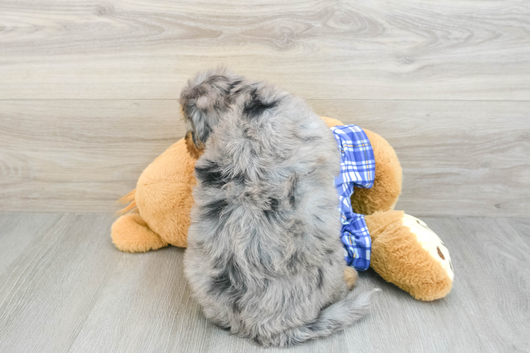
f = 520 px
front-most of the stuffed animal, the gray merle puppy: the gray merle puppy
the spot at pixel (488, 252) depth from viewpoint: 73.4cm
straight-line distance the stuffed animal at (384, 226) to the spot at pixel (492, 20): 32.3cm
